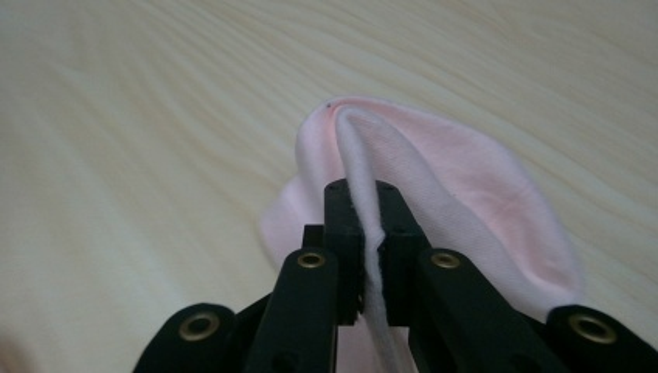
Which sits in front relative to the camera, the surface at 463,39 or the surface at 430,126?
surface at 430,126
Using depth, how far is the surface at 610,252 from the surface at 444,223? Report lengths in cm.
7.7
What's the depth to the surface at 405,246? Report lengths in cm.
7.5
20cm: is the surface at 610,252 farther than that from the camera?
no
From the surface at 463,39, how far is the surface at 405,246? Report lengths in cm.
15.9
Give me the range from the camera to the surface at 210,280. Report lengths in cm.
14.3
